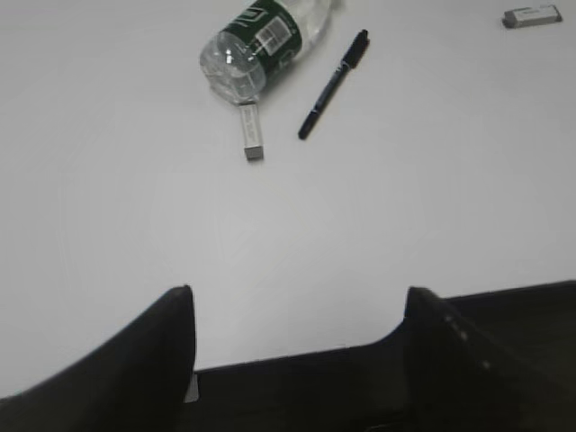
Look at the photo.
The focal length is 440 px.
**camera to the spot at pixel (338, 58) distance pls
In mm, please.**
421

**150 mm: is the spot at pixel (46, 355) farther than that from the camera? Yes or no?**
yes

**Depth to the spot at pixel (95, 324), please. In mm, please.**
313

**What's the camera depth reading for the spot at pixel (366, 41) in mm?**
419

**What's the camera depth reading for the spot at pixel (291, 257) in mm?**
333

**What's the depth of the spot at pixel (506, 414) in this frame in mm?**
66

